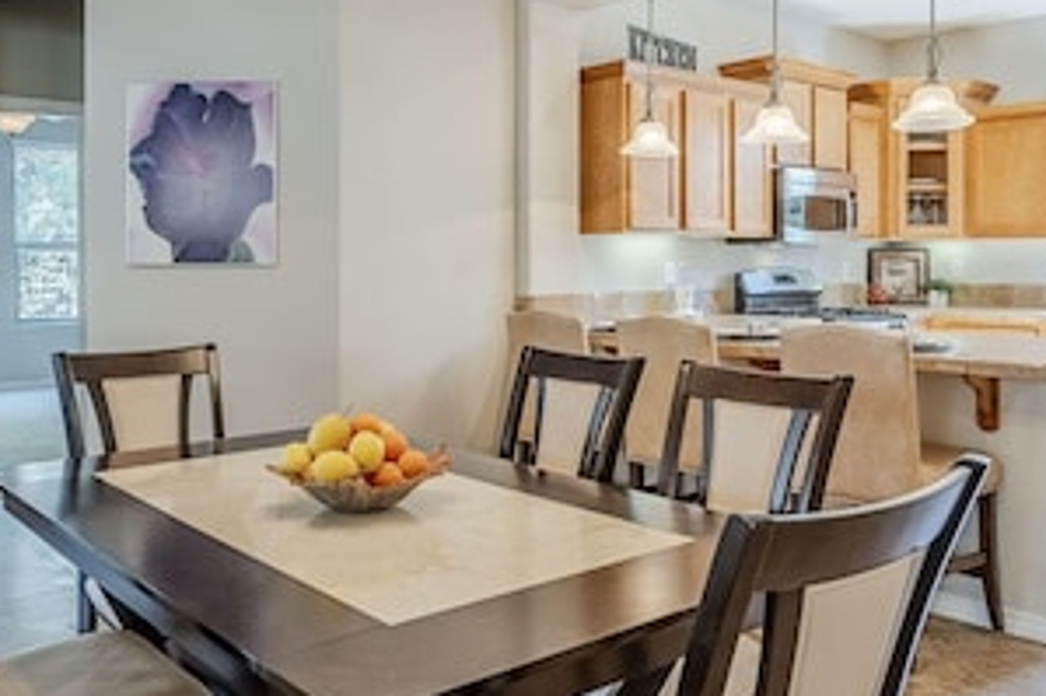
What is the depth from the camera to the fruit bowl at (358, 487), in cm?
192.2
